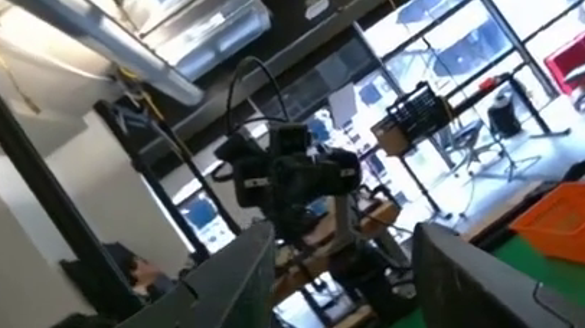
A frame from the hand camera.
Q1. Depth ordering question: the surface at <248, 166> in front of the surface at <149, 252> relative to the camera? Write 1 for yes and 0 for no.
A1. 1

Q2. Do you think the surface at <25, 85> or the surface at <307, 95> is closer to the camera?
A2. surface at <25, 85>

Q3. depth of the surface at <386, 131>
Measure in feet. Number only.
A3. 13.3

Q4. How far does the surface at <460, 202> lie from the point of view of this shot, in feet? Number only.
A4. 13.2

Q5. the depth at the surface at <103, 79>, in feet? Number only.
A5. 14.1

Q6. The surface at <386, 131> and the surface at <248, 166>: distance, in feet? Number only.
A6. 11.6

